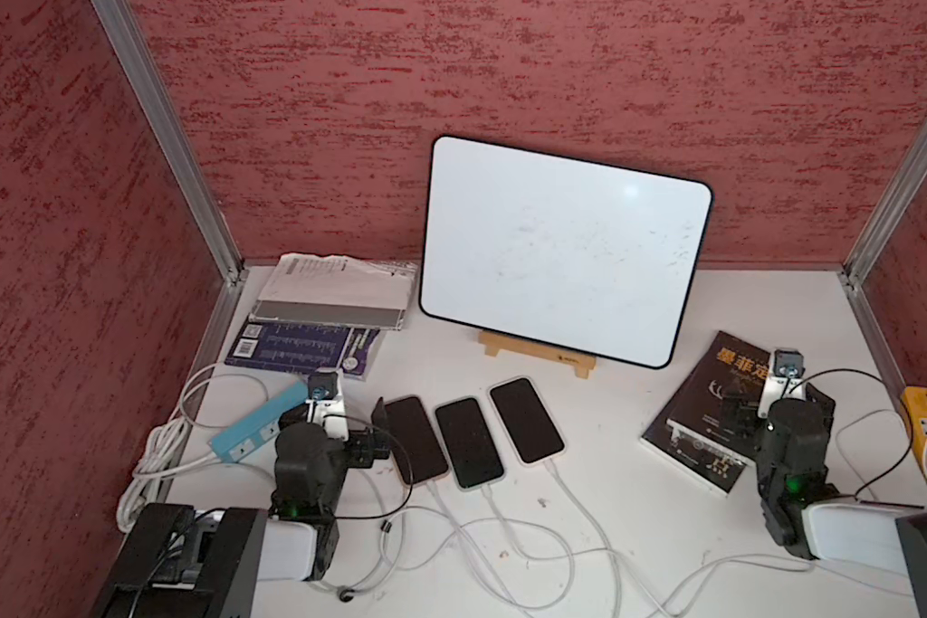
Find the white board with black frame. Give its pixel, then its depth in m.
(589, 259), 0.983 m
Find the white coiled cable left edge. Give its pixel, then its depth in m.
(155, 463), 0.980 m
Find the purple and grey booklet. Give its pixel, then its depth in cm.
(318, 313), 111.3 cm
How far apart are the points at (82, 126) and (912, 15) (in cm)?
112.5
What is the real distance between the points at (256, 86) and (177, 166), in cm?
20.3
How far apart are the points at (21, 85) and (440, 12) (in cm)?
50.9
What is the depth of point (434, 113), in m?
1.023
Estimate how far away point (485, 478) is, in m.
0.945
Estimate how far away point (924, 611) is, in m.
0.496
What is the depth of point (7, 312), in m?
0.726
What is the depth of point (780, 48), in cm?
94.3
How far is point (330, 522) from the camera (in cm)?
73.4
